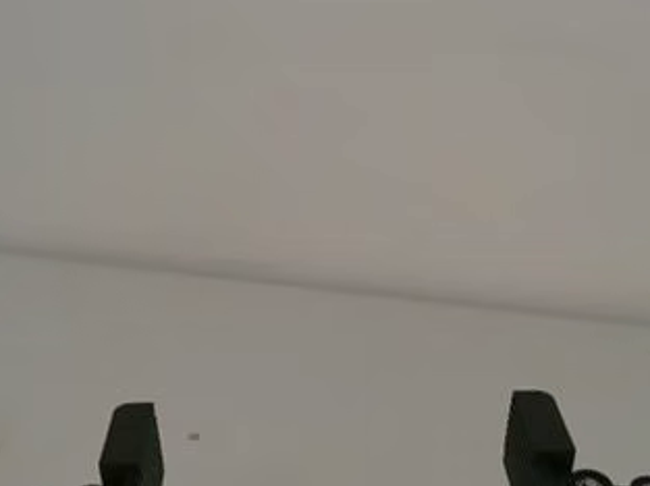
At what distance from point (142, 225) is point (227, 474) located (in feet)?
0.698

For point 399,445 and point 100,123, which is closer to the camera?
point 399,445

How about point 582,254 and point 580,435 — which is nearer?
point 580,435

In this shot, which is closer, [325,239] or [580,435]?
[580,435]

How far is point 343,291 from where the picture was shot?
0.489 metres

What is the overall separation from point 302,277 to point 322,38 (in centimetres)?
14.7

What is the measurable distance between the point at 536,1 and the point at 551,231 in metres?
0.127

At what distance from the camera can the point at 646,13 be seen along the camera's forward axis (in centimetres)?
40.3

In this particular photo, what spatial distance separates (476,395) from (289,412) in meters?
0.094

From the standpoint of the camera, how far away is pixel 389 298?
19.74 inches

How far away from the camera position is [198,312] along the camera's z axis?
1.506 feet

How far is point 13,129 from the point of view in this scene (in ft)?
1.618

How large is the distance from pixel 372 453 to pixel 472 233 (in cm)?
16.4

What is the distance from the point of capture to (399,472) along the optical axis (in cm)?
34.9

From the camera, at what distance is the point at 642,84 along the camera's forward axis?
16.51 inches

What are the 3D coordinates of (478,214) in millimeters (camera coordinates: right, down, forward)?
(87, -15, 468)

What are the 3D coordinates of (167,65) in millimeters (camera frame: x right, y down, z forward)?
(-87, -97, 458)

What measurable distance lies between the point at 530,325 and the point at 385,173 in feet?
0.390

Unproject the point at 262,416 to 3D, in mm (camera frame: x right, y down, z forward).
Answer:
(-29, 82, 378)

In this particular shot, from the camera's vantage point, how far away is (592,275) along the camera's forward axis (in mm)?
474

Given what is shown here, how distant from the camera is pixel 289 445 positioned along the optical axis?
14.22 inches
